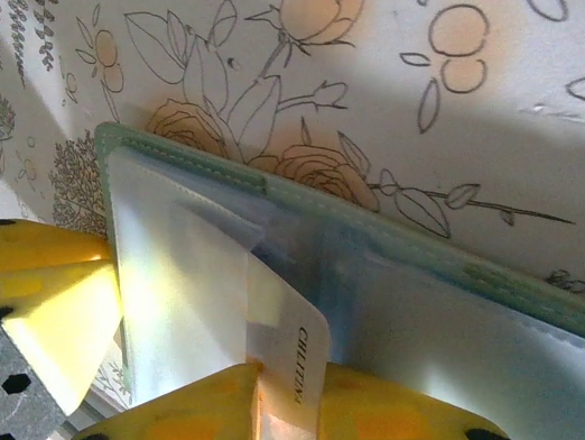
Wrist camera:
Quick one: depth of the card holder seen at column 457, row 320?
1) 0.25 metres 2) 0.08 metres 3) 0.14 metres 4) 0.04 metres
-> 2)
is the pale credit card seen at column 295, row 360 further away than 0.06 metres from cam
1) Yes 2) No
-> 1)
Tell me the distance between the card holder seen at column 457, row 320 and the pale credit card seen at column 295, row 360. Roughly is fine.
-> 0.03 metres.
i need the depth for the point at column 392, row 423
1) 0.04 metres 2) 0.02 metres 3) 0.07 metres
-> 3)
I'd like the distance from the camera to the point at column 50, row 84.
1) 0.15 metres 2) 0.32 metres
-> 1)
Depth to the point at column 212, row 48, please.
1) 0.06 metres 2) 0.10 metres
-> 2)
